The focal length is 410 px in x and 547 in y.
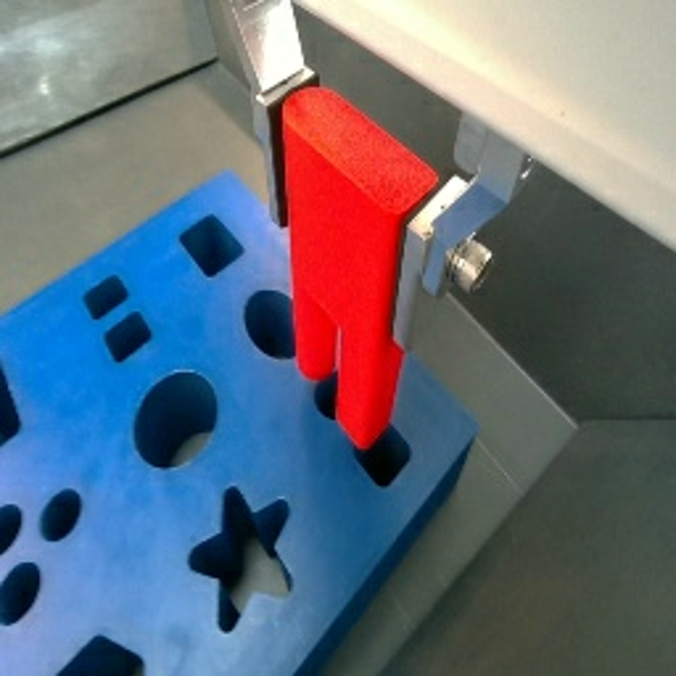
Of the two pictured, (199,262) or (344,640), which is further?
(199,262)

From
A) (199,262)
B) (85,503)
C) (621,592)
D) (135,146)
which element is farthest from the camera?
(135,146)

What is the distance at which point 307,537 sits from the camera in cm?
17.9

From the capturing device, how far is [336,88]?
359mm

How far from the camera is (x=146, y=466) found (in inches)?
7.76

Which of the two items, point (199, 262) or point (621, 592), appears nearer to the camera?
point (621, 592)

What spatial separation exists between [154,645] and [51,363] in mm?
137

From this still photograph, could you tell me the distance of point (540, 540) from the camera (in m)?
0.20

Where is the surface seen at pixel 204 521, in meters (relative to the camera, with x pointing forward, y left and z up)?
(0.184, 0.056, -0.062)

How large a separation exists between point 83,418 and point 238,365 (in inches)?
3.20

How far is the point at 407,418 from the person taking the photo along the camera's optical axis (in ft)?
0.67

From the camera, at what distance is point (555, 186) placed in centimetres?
23.5

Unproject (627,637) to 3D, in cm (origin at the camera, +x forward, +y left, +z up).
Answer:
(14.4, -10.4, -7.9)

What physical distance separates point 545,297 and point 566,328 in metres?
0.02

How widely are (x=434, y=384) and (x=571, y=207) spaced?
112 millimetres

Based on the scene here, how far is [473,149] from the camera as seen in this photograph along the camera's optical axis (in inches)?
3.75

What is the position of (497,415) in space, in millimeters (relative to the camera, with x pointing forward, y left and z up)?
(260, -106, -37)

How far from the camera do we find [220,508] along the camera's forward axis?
0.611ft

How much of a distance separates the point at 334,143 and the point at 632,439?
0.666 ft

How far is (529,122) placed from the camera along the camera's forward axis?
7.1 centimetres

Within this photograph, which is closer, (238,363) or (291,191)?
(291,191)

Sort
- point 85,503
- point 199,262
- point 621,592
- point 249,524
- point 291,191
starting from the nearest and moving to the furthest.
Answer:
point 291,191, point 621,592, point 85,503, point 249,524, point 199,262

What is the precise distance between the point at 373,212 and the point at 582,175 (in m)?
0.05
